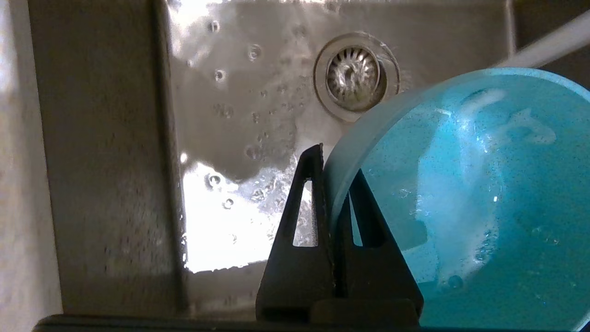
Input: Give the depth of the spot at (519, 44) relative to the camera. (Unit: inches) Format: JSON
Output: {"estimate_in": 15.5}
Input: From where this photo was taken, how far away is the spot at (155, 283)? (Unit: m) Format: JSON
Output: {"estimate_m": 0.258}
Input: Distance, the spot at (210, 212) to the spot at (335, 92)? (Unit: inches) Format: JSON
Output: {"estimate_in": 7.8}
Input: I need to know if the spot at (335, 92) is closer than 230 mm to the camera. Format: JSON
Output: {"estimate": false}
